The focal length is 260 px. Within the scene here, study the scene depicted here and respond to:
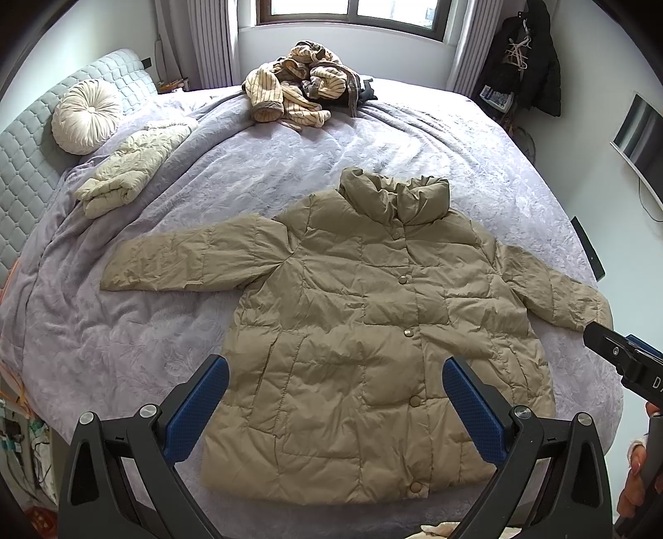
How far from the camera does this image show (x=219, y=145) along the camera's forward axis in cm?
69.3

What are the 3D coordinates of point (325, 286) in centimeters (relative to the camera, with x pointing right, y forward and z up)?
(-1.6, 44.2, -0.8)

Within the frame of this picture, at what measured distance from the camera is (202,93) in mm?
1107

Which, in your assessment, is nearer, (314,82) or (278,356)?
(278,356)

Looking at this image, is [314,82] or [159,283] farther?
[314,82]

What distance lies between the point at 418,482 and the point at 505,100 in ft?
6.998

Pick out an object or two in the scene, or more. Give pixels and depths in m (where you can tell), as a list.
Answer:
- headboard (25,165)
- round cushion (84,116)
- folded cream quilted garment (132,170): 0.484 m
- dark coat (534,57)
- window (352,13)
- tan puffer jacket (365,331): 0.386 m

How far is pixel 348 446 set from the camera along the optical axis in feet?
0.943

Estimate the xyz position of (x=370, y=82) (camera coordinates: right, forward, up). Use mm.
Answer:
(202, 1113, 1121)

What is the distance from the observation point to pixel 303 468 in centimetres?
26.8

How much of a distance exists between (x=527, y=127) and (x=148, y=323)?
2.471 meters

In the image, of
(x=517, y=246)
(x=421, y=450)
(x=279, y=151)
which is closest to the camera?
(x=421, y=450)

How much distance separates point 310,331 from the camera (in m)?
0.397

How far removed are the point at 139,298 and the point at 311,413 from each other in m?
0.421

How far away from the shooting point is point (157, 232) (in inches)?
20.71

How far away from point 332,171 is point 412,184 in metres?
0.215

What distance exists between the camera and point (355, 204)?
51.9cm

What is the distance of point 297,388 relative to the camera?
0.337 m
